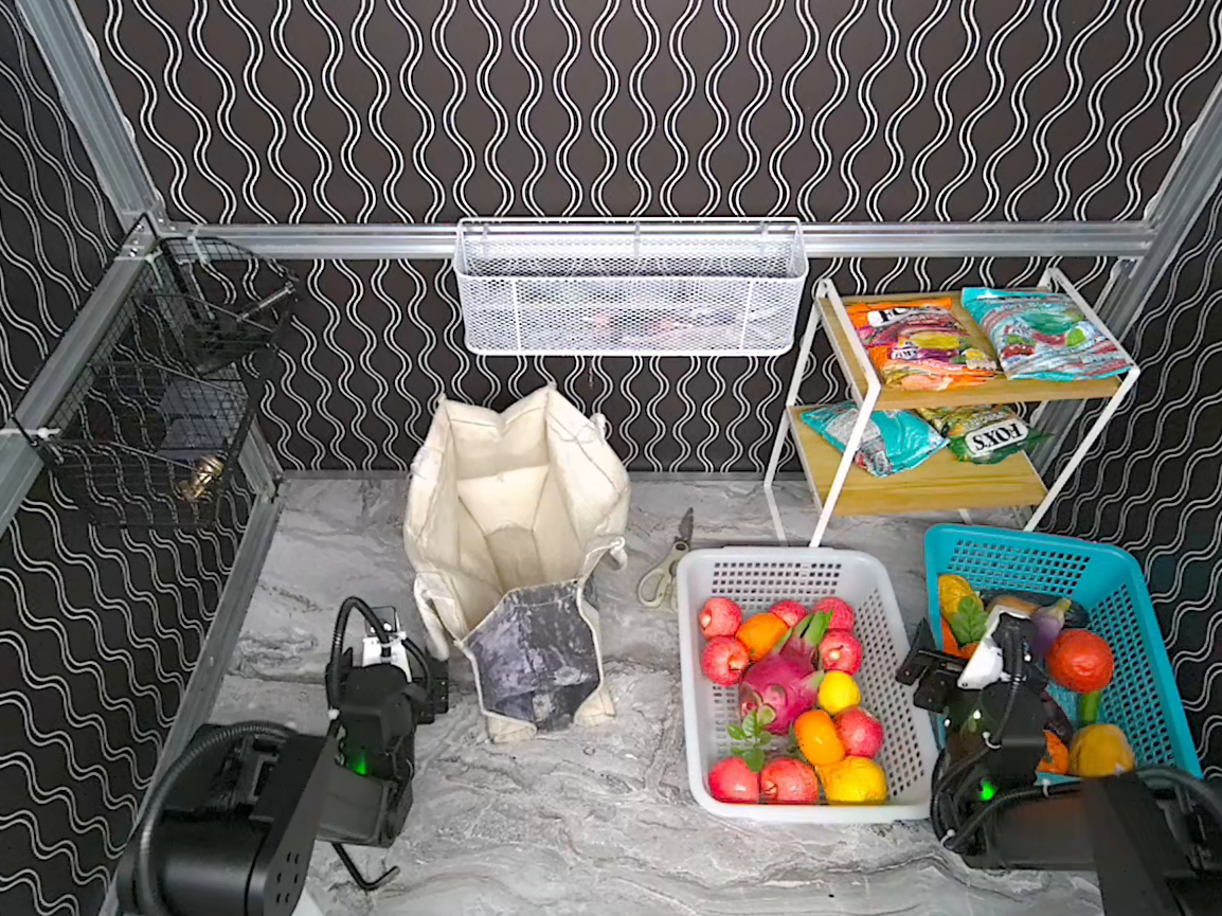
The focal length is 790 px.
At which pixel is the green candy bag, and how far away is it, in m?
(981, 435), 1.019 m
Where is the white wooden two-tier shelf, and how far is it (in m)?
(959, 396), 0.838 m
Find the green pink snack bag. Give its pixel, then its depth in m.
(1037, 336), 0.862 m
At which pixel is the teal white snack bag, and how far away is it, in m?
(893, 439), 1.010 m
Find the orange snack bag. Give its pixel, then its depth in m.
(915, 345), 0.841 m
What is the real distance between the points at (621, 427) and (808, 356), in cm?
30.6
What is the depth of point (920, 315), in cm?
88.0
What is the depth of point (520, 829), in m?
0.89
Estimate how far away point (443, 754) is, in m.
0.94
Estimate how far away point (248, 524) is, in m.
1.23
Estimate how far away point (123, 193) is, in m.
0.89
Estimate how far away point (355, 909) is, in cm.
83.3
